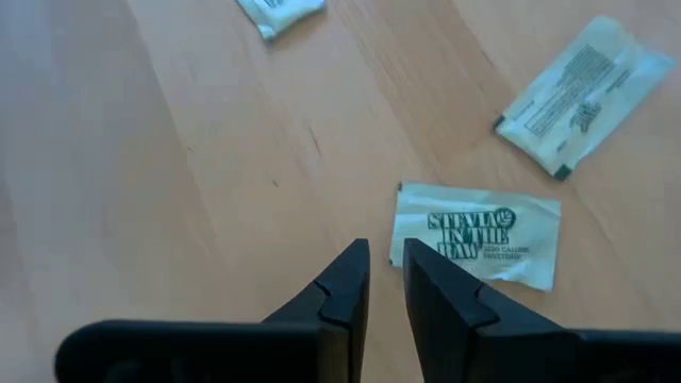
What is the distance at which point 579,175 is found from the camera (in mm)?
130

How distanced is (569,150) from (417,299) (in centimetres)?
9.3

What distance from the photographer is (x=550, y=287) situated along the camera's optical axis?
0.410 ft

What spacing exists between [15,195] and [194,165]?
3.73 inches

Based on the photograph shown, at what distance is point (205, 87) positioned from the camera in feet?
0.531

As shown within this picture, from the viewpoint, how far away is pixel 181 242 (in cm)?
15.0

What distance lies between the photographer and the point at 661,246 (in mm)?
122

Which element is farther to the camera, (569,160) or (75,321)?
(75,321)

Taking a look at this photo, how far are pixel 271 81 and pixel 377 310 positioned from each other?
0.359 ft

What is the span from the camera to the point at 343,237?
0.140 m

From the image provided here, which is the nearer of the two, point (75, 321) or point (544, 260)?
point (544, 260)

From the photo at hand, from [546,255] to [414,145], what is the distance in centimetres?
6.5

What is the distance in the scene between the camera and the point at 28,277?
15.8 centimetres

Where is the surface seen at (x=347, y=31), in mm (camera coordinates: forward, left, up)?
(156, -2, 74)

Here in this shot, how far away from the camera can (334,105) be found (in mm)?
151

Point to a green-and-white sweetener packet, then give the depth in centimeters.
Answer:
(476,234), 13.1 centimeters

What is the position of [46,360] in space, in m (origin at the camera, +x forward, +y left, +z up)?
(0.150, 0.130, -0.073)
